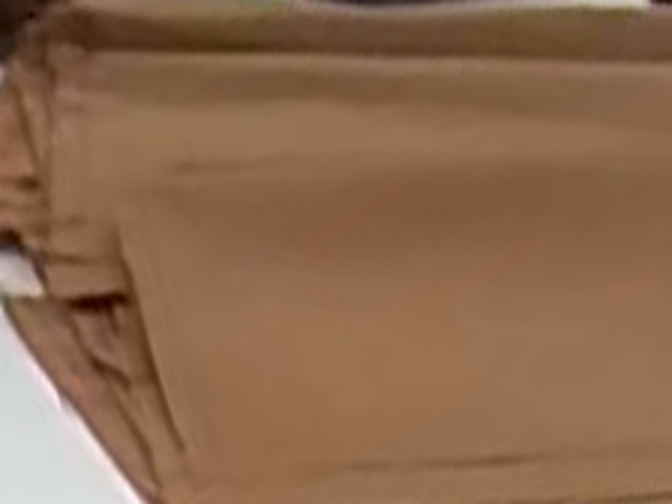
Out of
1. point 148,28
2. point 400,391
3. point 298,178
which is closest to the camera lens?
point 400,391

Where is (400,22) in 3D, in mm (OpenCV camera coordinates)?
(18, -64, 597)

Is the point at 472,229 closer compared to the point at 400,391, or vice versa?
the point at 400,391

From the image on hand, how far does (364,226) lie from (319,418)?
67mm

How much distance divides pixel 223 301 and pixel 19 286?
56 mm

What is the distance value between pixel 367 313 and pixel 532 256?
52mm

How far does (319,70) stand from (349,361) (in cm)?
12.0

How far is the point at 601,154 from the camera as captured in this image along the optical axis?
0.56 meters

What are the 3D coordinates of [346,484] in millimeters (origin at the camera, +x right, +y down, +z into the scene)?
(2, 50, 454)

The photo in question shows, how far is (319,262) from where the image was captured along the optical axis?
19.77 inches

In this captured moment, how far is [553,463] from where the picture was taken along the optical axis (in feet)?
1.55

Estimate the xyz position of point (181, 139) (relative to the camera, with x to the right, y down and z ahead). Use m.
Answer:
(-0.039, -0.028, 0.534)

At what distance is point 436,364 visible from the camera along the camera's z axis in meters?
0.48

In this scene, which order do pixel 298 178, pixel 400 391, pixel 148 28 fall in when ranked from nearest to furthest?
pixel 400 391, pixel 298 178, pixel 148 28

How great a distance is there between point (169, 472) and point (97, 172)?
10.1cm

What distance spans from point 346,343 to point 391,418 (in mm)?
24

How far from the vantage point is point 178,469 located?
0.45 metres

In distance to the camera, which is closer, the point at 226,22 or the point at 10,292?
the point at 10,292

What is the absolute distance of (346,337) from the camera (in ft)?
1.59

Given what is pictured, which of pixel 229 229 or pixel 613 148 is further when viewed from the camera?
pixel 613 148

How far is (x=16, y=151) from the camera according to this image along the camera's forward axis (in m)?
0.55

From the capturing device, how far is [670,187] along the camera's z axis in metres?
0.56

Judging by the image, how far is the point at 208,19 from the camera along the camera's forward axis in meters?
0.58
